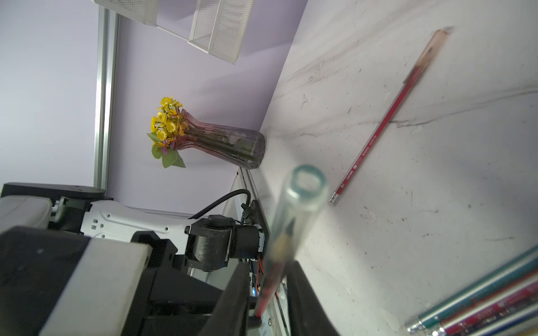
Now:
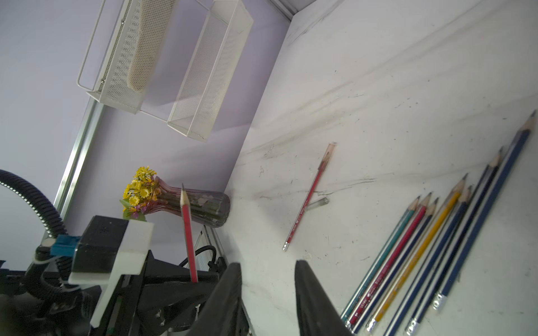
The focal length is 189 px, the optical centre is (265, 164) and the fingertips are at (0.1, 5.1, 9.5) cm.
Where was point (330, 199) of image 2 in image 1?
[422, 132]
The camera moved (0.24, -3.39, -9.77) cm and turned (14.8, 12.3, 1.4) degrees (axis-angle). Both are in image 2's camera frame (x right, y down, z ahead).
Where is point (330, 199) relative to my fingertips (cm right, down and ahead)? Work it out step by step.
Same point in image 1: (422, 132)
Lens distortion: small
Without the rotation = (422, 132) rotated by (-14.8, -12.3, -1.4) degrees = (362, 179)
Parallax in x = 362 − 330 = 32 px
Pixels from centre = 362 − 265 = 97 px
Depth = (focal length × move right − pixels from centre × move ahead) ÷ parallax = (189 × 0.24 − 97 × (-9.77)) ÷ 32 = (45.36 − (-947.69)) ÷ 32 = 993.05 ÷ 32 = 31.0 cm
Right of the camera ≈ 10.7 cm
Down from the camera ≈ 5.5 cm
Offset = (right, down, depth) − fingertips = (10.7, 5.5, 31.0) − (0.1, 5.1, 9.5) = (10.6, 0.4, 21.5) cm
Between the fingers? no
